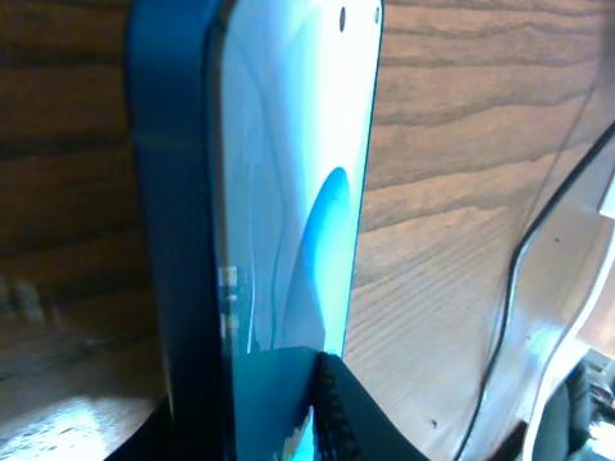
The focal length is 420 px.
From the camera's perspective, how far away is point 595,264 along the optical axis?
45.1 centimetres

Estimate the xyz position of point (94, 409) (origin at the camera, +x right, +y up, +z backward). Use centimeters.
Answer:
(-4.4, -3.7, -8.1)

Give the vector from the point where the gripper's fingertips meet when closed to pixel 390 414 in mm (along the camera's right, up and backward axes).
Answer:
(49, -55, -109)

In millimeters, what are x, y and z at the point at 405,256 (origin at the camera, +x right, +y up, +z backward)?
(34, -9, -152)

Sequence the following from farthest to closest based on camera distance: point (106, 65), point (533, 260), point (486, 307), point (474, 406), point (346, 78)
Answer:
point (474, 406) → point (533, 260) → point (486, 307) → point (346, 78) → point (106, 65)

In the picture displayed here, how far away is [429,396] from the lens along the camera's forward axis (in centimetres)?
23.7

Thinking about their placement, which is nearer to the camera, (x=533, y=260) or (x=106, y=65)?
(x=106, y=65)

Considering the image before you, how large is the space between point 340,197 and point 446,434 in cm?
26.9

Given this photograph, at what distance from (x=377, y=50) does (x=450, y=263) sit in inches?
4.38

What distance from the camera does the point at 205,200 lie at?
0.186 feet

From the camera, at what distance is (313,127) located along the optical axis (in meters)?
0.08

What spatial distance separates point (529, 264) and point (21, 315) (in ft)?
0.93

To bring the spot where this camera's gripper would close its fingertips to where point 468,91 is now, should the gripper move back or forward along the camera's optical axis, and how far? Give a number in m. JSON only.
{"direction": "forward", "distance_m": 0.044}

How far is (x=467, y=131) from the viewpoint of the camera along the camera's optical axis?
0.486 feet

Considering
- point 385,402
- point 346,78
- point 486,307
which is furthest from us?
point 486,307

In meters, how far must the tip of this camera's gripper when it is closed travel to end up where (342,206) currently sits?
0.04

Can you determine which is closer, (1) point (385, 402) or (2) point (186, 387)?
(2) point (186, 387)

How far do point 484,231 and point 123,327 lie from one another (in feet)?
0.55

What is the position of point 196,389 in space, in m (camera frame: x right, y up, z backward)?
(-0.017, -0.025, -0.064)

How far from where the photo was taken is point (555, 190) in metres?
0.25

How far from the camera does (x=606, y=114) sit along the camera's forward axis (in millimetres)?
266

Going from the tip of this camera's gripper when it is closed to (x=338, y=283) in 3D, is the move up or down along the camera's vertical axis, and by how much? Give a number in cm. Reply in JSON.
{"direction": "up", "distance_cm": 2.1}

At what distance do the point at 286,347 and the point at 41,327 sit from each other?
0.04 metres

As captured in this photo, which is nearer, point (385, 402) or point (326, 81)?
point (326, 81)

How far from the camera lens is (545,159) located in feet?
0.72

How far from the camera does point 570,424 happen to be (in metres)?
1.59
